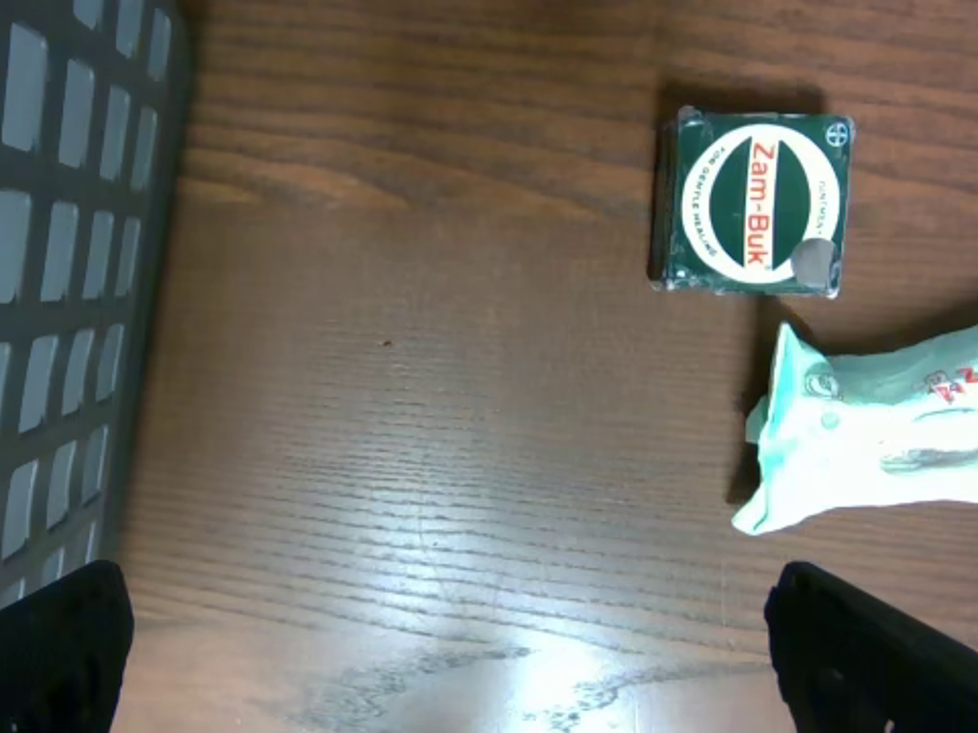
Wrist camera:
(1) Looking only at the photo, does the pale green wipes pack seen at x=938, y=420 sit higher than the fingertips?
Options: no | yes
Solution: yes
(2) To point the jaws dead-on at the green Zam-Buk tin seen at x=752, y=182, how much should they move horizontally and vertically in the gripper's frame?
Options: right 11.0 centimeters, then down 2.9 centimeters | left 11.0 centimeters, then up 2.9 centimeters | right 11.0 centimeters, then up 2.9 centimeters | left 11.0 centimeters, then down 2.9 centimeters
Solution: right 11.0 centimeters, then up 2.9 centimeters
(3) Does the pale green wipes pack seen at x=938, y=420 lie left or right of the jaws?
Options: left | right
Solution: right
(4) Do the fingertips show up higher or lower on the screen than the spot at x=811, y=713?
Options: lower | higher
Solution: higher
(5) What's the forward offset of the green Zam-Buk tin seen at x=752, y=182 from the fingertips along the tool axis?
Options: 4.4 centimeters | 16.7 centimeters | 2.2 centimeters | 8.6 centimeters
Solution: 16.7 centimeters
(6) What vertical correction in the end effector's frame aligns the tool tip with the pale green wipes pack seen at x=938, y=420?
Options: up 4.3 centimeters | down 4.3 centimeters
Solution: down 4.3 centimeters
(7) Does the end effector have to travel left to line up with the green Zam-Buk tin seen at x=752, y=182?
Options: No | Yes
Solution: No
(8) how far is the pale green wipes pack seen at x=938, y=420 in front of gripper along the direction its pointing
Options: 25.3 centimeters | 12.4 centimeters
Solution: 12.4 centimeters
